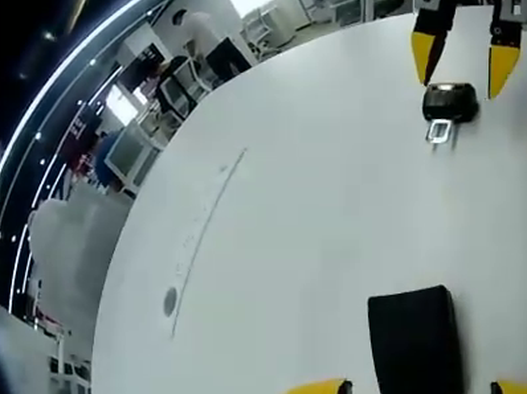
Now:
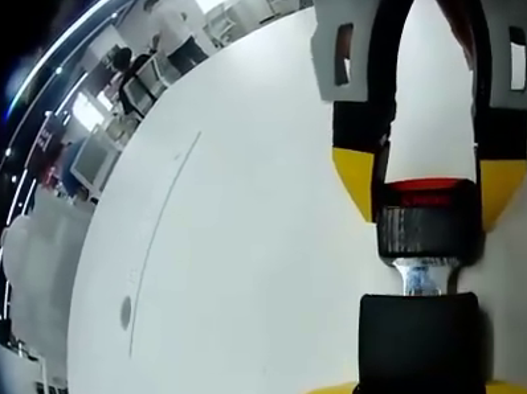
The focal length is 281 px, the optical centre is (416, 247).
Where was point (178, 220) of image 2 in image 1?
[227, 226]
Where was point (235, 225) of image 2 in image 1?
[282, 237]
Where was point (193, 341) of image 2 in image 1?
[239, 330]
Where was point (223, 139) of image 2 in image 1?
[269, 157]
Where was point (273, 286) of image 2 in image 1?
[315, 289]
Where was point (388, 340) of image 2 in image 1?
[402, 335]
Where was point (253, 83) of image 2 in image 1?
[296, 106]
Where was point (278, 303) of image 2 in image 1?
[318, 303]
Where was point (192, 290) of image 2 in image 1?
[241, 287]
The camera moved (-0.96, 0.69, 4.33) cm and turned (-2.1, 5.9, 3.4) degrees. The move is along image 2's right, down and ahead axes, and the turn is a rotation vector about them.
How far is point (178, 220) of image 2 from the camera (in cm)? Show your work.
In image 1: (227, 226)
Lens distortion: too large to triangulate
Depth ≈ 20.7 cm
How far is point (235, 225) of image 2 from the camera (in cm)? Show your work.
In image 1: (282, 237)
Lens distortion: too large to triangulate
Depth ≈ 18.5 cm
